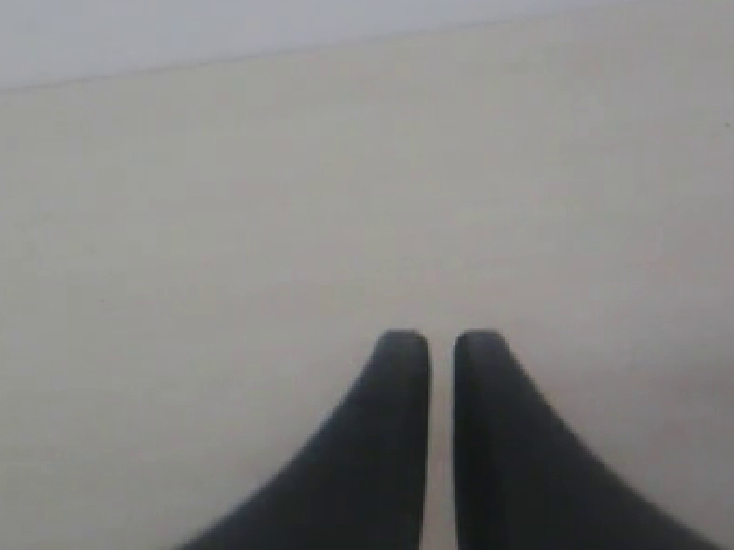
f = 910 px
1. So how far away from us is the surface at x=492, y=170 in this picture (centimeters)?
49.7 cm.
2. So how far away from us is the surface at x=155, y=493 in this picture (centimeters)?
36.8 cm.
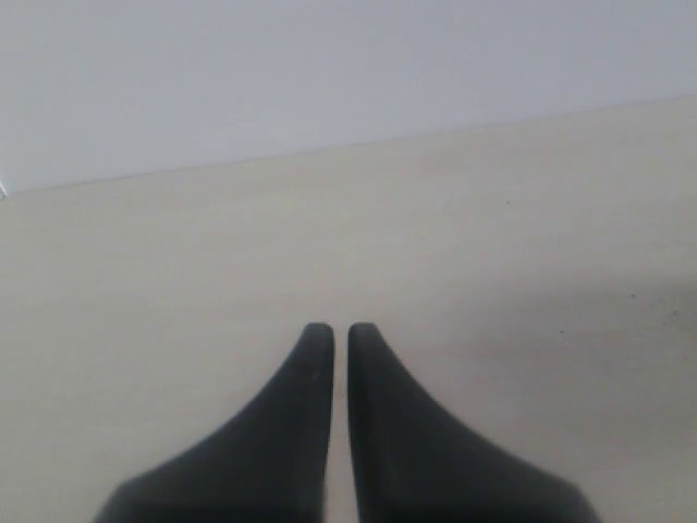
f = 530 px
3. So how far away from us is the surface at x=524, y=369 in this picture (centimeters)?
33.9 cm.
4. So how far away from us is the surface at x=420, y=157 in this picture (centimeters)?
61.7 cm.
